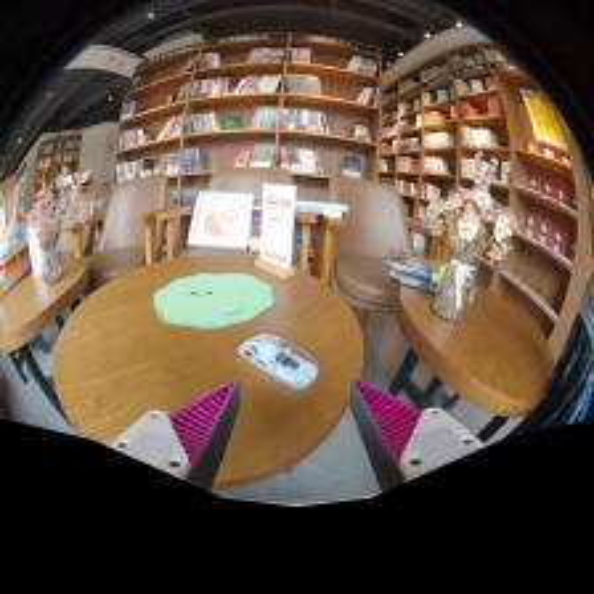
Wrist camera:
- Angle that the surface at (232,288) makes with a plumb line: 90°
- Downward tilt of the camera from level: 29°
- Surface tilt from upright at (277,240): 0°
